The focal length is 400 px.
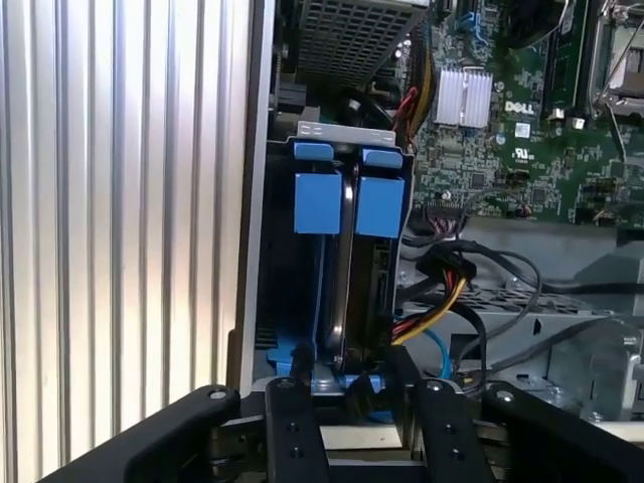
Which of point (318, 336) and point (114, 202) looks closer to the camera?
point (318, 336)

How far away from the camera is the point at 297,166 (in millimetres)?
174

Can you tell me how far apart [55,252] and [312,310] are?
227 mm

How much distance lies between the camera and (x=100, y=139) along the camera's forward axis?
1.023ft

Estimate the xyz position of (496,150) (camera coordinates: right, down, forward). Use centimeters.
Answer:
(14.5, -8.0, 33.0)

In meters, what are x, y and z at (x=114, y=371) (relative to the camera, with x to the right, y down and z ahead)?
(-0.176, 0.106, 0.332)

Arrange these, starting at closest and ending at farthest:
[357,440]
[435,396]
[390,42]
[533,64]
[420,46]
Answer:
[435,396] < [357,440] < [390,42] < [420,46] < [533,64]

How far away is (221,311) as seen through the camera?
34.0 cm

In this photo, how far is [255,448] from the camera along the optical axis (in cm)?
10.5

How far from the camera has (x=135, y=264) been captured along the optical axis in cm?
32.6

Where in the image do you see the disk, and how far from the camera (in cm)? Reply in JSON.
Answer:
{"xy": [351, 302], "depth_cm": 18.8}

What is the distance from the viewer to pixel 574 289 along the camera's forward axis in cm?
30.7

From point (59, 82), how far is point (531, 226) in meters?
0.409

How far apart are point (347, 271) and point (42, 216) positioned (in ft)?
0.873

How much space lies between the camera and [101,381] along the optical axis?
33.2cm

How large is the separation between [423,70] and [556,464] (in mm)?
223

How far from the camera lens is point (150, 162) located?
319 mm
